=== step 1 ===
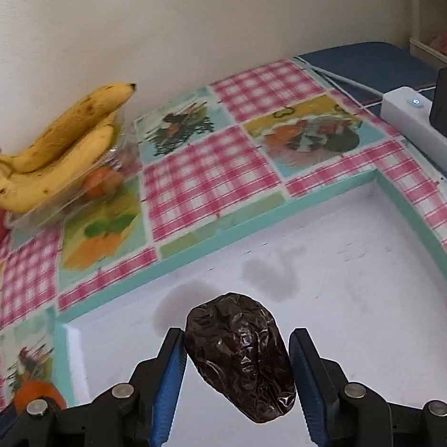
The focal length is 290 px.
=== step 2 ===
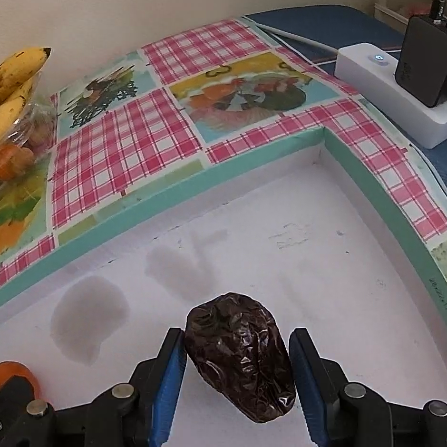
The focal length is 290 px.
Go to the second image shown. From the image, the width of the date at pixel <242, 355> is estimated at 0.035 metres.
